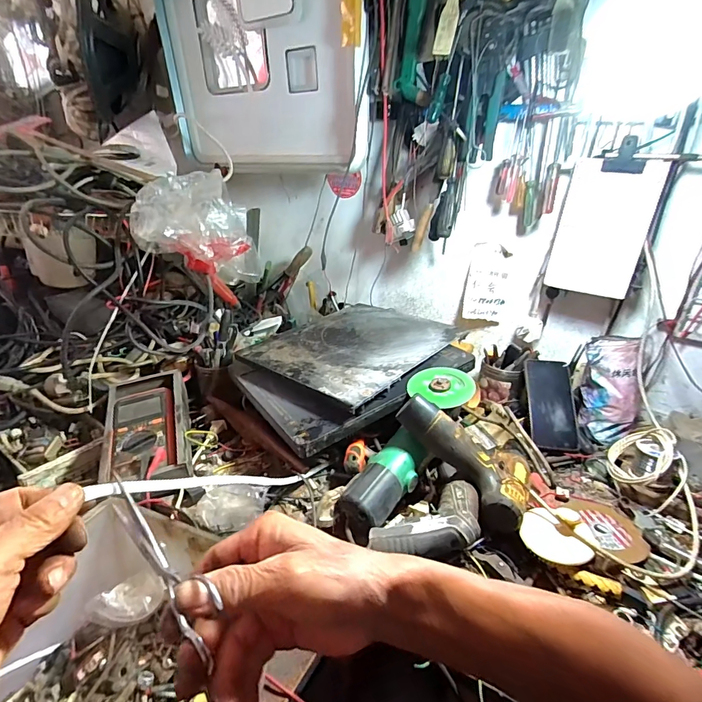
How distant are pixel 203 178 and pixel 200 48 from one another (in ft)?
0.994

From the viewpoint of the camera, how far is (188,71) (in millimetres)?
875

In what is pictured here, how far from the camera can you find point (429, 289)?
34.82 inches

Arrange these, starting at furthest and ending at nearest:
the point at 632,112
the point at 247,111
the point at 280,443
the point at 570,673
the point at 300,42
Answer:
the point at 247,111 > the point at 300,42 > the point at 632,112 > the point at 280,443 > the point at 570,673

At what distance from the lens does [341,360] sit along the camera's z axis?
2.142 feet

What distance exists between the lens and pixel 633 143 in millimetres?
619

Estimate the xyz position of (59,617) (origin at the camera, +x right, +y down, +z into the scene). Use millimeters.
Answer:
(-251, 230, 345)

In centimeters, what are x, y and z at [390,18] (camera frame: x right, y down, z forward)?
(6.4, -54.2, 65.2)

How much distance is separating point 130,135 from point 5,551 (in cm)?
104.1

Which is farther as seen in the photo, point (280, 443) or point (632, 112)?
point (632, 112)

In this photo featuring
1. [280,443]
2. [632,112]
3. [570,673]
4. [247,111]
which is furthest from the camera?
[247,111]

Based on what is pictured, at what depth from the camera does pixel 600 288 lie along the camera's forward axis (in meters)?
0.797

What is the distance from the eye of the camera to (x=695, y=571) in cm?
47.9

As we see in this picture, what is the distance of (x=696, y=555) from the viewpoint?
488mm

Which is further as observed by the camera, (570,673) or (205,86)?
(205,86)

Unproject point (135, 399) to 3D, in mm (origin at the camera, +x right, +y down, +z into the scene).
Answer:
(-339, 76, 629)

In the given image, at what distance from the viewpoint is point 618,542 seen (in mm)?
513

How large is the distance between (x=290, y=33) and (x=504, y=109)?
41.6 cm

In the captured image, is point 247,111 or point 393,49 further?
point 247,111

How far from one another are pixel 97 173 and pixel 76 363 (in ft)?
1.265

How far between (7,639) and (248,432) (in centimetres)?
39.6

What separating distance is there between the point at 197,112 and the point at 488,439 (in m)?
0.930

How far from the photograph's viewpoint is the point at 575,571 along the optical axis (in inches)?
17.29
